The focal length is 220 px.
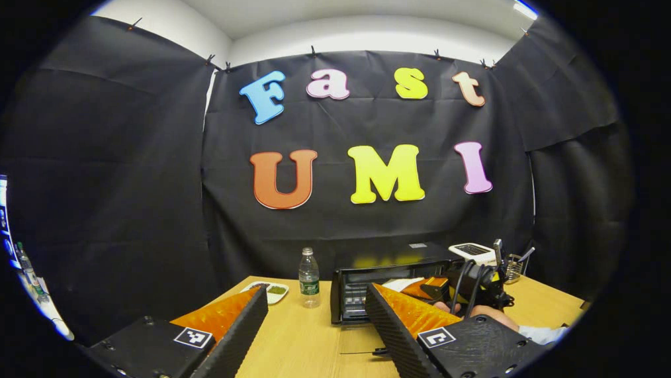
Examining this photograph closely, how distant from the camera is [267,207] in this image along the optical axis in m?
0.898

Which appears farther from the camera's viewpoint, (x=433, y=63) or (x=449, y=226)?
(x=433, y=63)

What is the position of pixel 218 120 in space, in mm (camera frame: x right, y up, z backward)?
(-578, 400, -891)

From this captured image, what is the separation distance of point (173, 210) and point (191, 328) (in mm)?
828

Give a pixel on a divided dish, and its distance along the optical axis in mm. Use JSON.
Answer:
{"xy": [279, 292], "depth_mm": 597}

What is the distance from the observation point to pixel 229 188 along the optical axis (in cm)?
87.6

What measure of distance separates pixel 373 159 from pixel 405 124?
0.279 m

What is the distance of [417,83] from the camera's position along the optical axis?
99.3 centimetres

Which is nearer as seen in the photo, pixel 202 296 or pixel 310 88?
pixel 202 296

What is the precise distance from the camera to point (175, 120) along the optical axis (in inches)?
26.42

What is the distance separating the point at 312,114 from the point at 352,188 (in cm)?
45.3

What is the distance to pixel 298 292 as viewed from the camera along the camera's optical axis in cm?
62.5

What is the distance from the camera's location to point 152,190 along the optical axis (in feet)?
1.875

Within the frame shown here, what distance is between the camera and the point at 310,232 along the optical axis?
881 millimetres

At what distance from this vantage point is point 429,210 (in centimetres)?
87.6

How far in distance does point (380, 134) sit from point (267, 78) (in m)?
0.702

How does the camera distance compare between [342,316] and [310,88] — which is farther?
[310,88]

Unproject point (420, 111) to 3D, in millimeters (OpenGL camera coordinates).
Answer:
(445, 455, -968)
